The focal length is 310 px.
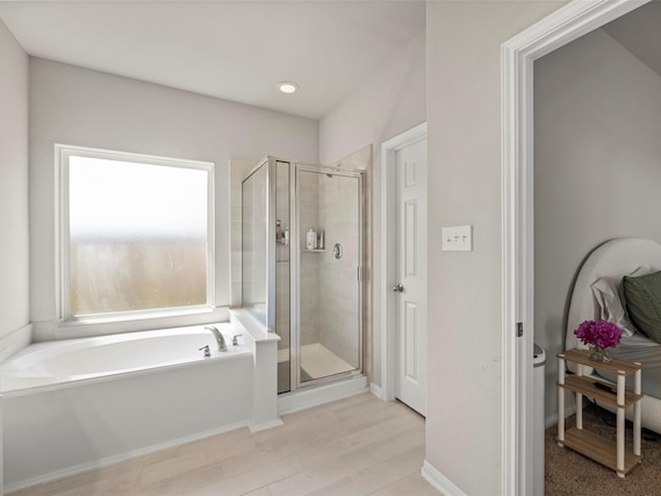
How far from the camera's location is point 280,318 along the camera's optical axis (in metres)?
2.46

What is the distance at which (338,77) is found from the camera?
2.64 meters

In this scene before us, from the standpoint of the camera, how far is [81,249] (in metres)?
2.72

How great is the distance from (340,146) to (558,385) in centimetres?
258

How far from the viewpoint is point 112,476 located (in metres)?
1.72

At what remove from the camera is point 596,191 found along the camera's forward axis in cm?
214

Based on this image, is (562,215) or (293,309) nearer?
(562,215)

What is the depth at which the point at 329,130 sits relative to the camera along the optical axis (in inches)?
131

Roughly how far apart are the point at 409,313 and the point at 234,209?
1977 millimetres

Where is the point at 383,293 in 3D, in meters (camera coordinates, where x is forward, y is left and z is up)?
(2.49, -0.44, -0.37)

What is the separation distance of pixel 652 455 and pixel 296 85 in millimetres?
3568

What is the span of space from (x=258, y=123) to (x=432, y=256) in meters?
2.48

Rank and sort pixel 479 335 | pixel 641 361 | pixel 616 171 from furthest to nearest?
pixel 616 171, pixel 641 361, pixel 479 335

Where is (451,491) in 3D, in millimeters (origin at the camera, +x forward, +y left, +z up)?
(1489, -592, -1191)

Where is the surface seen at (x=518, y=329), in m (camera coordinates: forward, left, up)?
(1.20, -0.75, -0.32)

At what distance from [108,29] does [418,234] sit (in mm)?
2540

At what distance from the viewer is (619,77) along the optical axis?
2260 millimetres

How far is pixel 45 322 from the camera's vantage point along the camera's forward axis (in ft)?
8.26

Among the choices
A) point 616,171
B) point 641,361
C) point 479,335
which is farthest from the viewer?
point 616,171

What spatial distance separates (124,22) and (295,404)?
2.88m

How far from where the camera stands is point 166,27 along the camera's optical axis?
2.08 m

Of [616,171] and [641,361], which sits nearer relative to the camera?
[641,361]

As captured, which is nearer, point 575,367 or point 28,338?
point 575,367
